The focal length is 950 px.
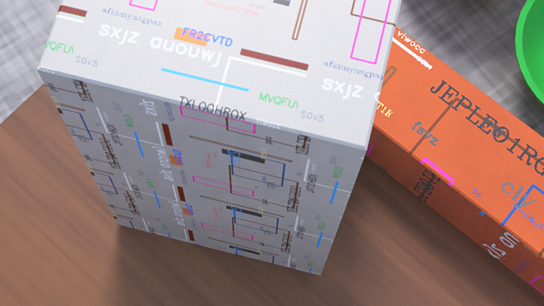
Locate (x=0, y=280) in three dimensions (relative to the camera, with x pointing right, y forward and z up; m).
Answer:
(-0.117, 0.409, -0.055)

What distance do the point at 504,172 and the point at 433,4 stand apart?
10.5 cm

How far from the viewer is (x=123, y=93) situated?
0.848 feet

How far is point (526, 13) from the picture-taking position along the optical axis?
42.6 centimetres

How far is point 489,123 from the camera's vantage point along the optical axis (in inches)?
15.63

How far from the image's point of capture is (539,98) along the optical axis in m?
0.41

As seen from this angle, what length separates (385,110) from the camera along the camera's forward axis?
398 millimetres

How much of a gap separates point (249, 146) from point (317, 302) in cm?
15.3

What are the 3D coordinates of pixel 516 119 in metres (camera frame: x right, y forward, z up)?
(0.102, 0.398, 0.014)

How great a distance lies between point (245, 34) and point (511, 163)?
0.562 feet

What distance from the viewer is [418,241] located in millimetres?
419

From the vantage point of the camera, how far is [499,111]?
39.9 cm

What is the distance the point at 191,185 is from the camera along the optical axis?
0.33 m

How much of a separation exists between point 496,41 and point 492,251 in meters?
0.10

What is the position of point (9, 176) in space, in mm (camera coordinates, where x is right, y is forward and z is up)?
(-117, 424, -11)

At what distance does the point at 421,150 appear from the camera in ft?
1.29
